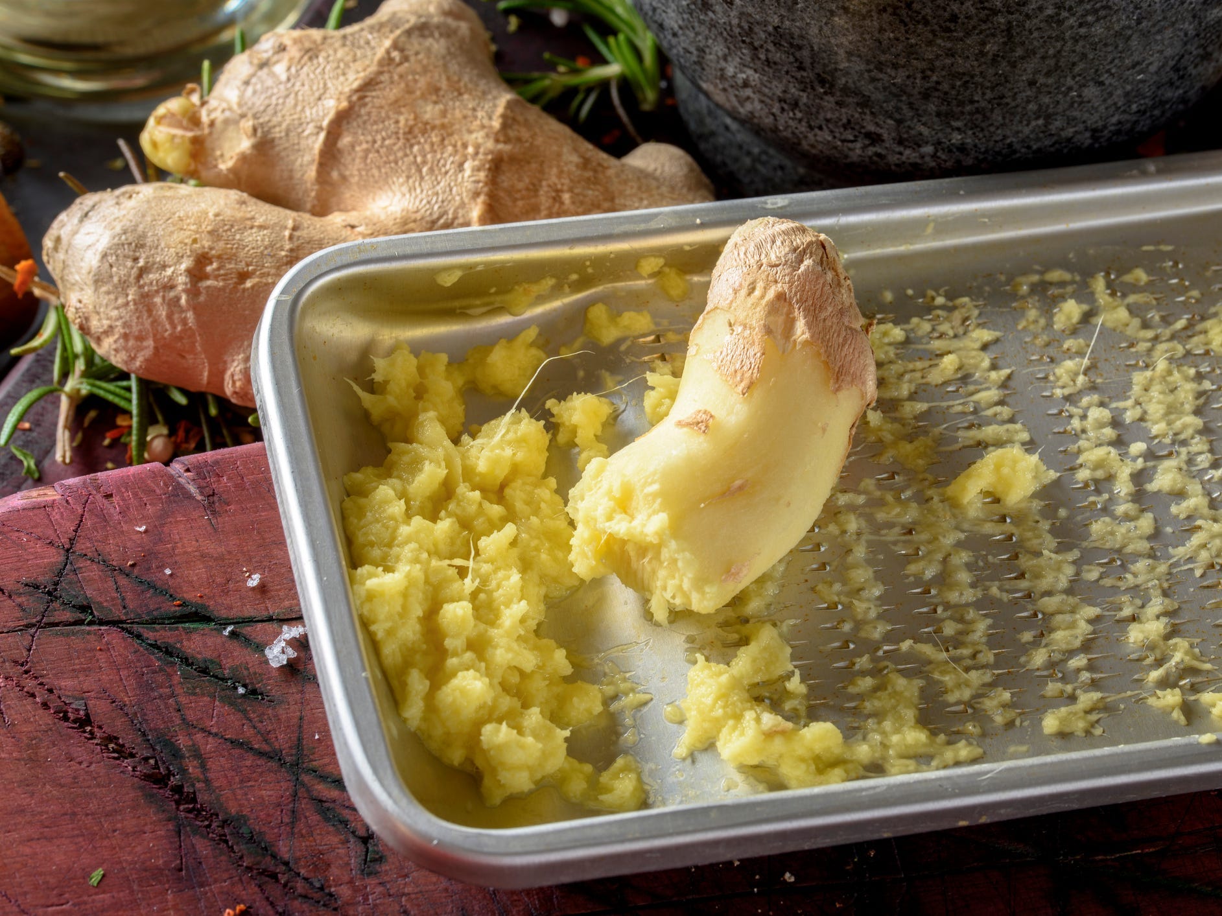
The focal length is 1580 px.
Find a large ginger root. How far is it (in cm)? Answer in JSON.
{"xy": [737, 431], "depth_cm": 23.8}
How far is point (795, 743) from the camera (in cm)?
23.6
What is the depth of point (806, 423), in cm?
24.1
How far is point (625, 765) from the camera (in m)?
0.240
